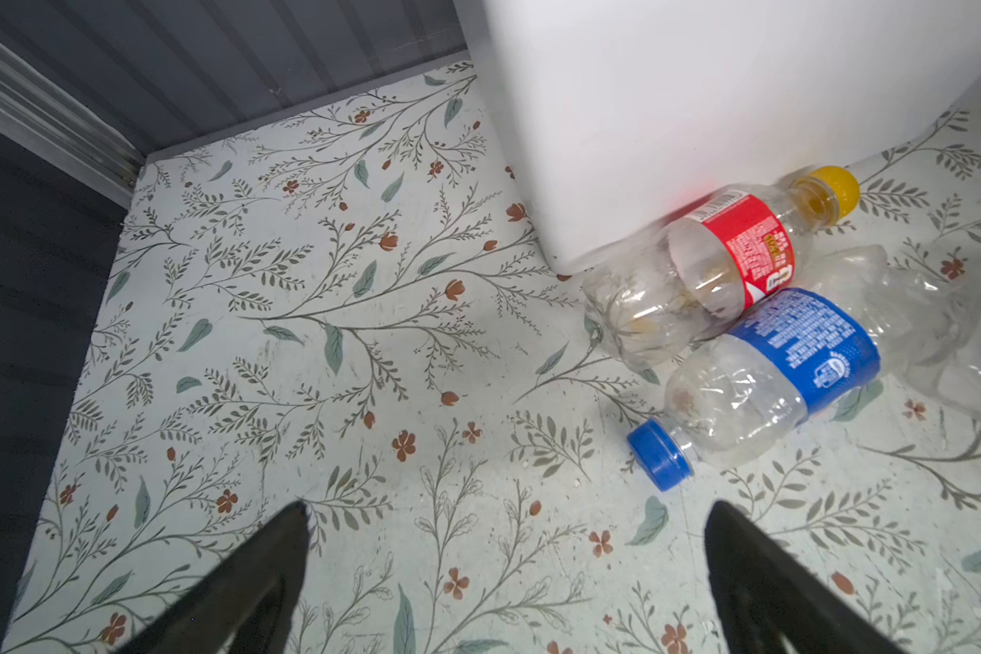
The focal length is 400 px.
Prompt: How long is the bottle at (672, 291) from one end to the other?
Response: 161 mm.

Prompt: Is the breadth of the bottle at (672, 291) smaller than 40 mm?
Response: No.

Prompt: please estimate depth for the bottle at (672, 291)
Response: 206 mm.

